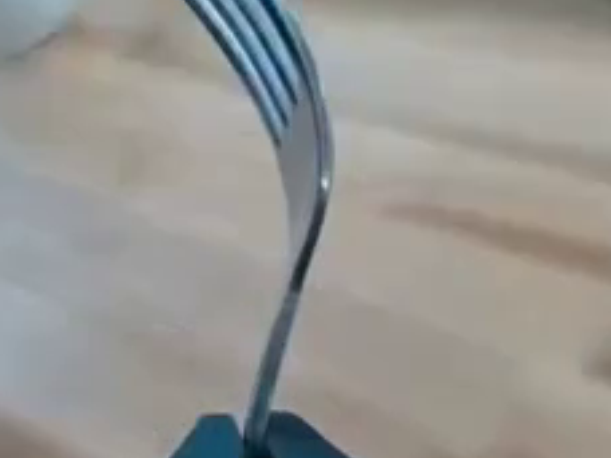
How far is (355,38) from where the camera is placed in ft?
1.644

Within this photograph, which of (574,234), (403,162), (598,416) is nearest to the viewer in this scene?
(598,416)

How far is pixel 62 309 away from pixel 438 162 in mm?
220

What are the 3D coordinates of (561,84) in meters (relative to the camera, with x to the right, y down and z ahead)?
(0.119, -0.068, 0.445)

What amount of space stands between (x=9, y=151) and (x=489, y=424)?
35.1 centimetres

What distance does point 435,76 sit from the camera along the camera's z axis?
1.548 ft

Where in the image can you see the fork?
(304, 167)

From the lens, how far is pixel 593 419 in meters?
0.369

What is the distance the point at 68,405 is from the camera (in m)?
0.452

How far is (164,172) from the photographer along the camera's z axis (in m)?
0.504

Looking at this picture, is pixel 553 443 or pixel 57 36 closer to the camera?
pixel 553 443

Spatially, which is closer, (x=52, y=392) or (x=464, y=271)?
(x=464, y=271)

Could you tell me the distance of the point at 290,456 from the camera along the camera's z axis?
3.56 inches

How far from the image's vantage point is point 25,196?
1.749 ft

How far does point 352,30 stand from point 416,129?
0.080 m

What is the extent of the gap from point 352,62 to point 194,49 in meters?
0.106

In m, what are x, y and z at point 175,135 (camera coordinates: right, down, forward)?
(-0.078, -0.055, 0.514)

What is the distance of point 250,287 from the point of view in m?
0.449
